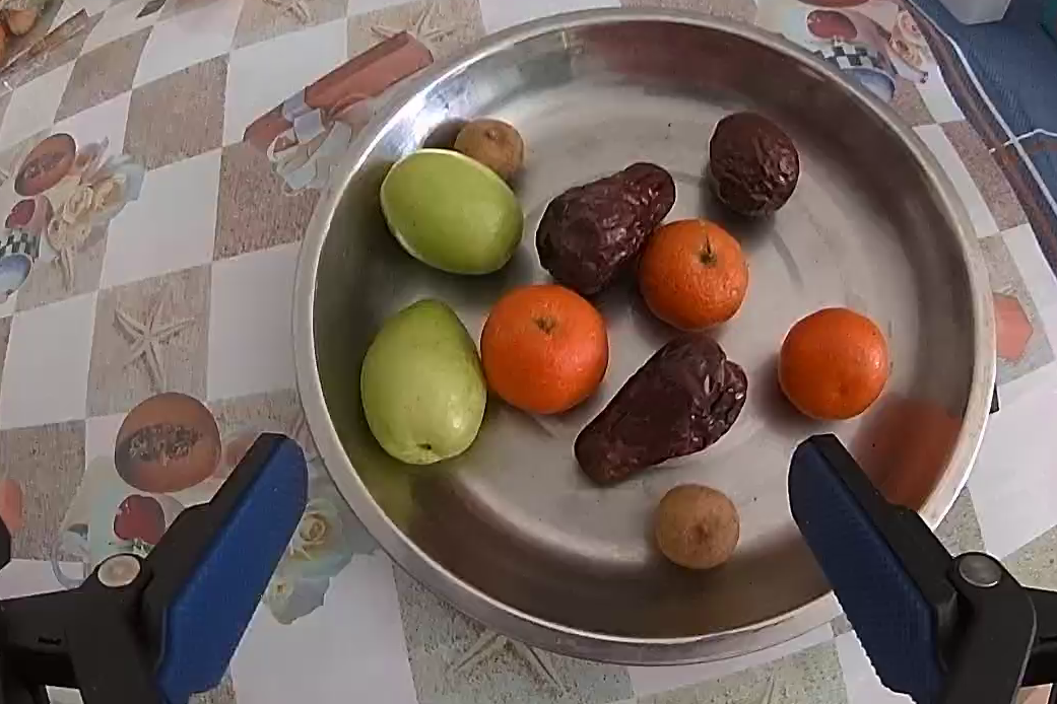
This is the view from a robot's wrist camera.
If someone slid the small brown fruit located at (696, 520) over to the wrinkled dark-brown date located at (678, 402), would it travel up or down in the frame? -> up
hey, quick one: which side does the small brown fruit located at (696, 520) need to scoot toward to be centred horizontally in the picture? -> left
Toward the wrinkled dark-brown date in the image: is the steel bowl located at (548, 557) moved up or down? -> up
